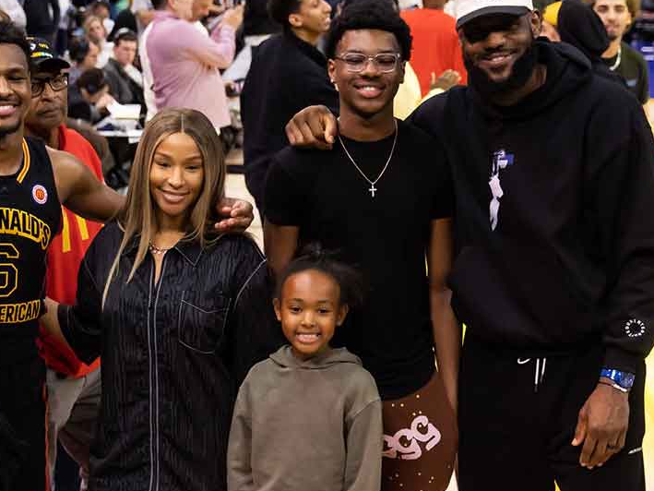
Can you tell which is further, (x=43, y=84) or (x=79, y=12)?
(x=79, y=12)

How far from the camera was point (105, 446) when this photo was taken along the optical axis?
314cm

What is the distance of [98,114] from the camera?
965cm

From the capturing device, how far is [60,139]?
4218 mm

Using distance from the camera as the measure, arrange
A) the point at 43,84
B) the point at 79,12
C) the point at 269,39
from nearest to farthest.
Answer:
1. the point at 43,84
2. the point at 269,39
3. the point at 79,12

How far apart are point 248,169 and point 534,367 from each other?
8.80ft

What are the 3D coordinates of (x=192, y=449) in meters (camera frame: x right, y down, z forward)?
(-0.32, 0.48, 3.09)

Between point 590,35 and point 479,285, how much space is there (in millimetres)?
1025

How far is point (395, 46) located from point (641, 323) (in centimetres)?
85

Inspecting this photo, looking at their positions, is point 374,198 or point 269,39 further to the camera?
point 269,39

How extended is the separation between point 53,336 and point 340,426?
2.98 feet

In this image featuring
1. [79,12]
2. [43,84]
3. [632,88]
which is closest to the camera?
[43,84]

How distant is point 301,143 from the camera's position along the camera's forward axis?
120 inches

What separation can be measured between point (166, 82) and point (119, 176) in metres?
0.92

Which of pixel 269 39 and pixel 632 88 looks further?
pixel 632 88

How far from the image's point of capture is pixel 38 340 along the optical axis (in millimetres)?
3597

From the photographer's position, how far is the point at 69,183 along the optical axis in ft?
11.5

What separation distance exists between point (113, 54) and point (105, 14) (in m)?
1.70

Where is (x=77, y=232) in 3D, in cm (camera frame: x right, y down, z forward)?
(-78, -4, 407)

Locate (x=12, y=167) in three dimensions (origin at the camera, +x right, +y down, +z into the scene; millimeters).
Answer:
(-802, -199, 3289)

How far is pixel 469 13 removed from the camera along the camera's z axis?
3017 mm

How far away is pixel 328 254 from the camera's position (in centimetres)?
306

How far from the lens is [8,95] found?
10.6 feet
